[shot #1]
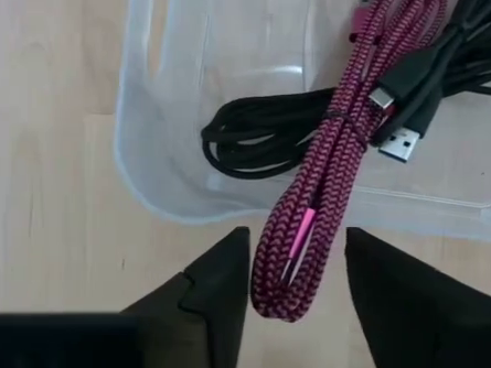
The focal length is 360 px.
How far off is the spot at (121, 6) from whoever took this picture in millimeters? 163
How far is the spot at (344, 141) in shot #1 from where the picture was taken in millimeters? 120
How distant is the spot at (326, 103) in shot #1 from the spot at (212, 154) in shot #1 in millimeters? 53
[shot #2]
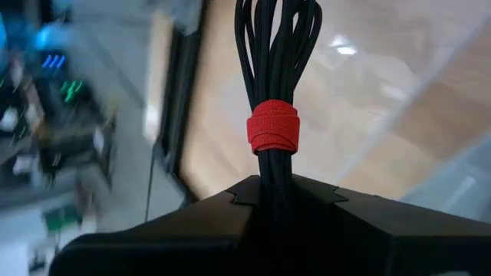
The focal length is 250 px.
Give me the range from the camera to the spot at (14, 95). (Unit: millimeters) 3261
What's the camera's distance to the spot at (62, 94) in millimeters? 3530
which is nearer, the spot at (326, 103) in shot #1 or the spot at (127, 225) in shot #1 spot at (326, 103) in shot #1
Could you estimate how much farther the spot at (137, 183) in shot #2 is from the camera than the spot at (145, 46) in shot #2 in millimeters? 964
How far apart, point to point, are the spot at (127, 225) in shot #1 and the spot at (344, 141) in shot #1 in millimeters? 112
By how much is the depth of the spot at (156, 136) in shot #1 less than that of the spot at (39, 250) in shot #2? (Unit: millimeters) 4253
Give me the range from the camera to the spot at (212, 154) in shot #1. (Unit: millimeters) 156
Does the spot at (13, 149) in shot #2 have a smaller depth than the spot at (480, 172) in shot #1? no
